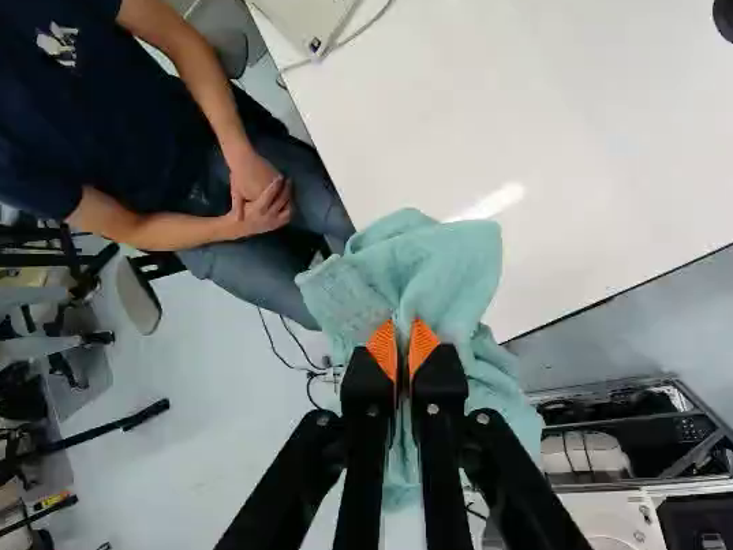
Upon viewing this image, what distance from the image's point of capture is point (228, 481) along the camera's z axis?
6.233 ft

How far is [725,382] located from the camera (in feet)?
2.667

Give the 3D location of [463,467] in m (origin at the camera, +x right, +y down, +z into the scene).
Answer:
(0.037, 0.073, 0.120)

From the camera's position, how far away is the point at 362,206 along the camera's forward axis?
49.6cm

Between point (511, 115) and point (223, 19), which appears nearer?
point (511, 115)

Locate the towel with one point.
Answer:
(422,273)

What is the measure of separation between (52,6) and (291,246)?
58.3cm

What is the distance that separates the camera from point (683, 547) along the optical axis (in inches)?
18.91

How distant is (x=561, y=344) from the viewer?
104.1 cm

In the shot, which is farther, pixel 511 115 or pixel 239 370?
pixel 239 370

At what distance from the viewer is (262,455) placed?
1.759 metres

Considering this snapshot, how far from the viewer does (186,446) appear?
2.086 m

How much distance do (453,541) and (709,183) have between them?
41.3cm

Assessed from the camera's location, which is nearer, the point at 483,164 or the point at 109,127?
the point at 483,164

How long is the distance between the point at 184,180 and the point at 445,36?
2.155ft

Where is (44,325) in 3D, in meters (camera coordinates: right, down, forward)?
(-2.620, 0.414, 2.892)

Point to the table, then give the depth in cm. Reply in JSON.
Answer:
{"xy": [635, 115], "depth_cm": 31.9}

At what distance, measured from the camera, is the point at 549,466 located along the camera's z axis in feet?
2.181

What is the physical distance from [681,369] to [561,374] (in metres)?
0.333
